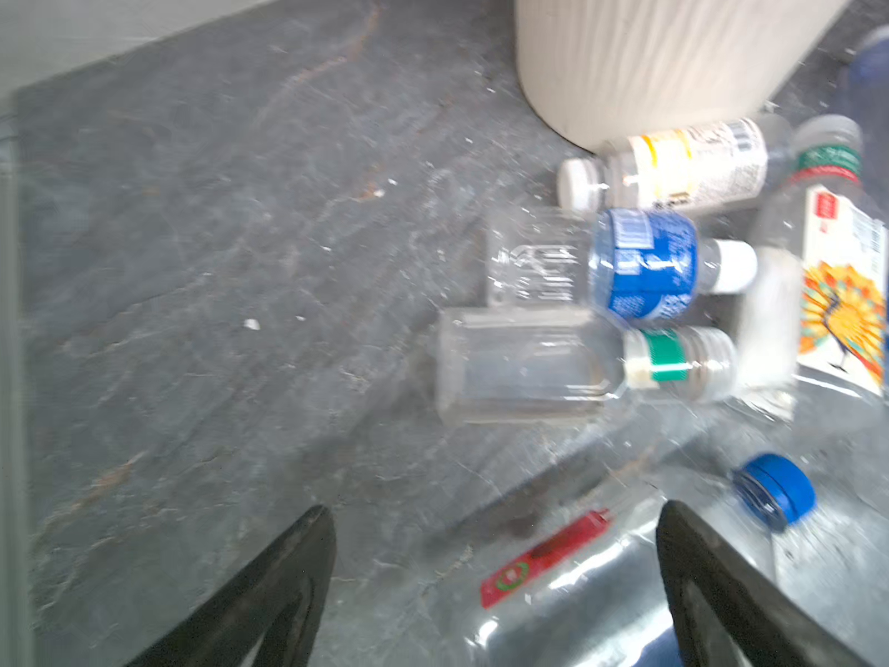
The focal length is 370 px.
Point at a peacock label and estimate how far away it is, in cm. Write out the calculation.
Pixel: (844, 258)
Opposite edges: (803, 287), (884, 291)
Size in pixels = √((884 − 803)² + (291 − 287)²) = 81 px
Physical size ≈ 4.2 cm
Distance from the camera = focal length × physical size ÷ size in pixels = 370 × 4.2 ÷ 81 = 19.2 cm
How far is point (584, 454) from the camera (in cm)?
22.9
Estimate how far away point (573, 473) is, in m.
0.225
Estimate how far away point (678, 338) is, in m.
0.206
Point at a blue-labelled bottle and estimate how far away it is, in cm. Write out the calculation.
Pixel: (625, 260)
Opposite edges: (487, 255), (755, 272)
Size in pixels = √((755 − 487)² + (272 − 255)²) = 269 px
Physical size ≈ 15.9 cm
Distance from the camera = focal length × physical size ÷ size in pixels = 370 × 15.9 ÷ 269 = 21.9 cm
